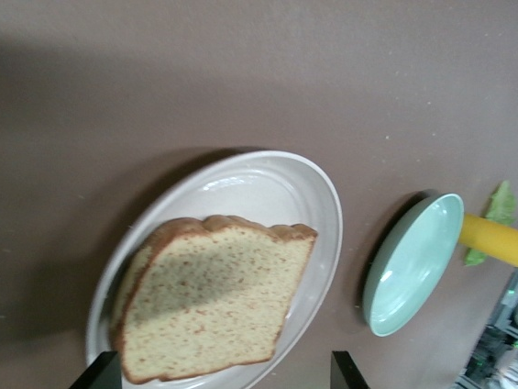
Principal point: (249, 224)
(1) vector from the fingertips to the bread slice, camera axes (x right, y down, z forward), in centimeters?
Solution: (-1.6, -2.2, 6.6)
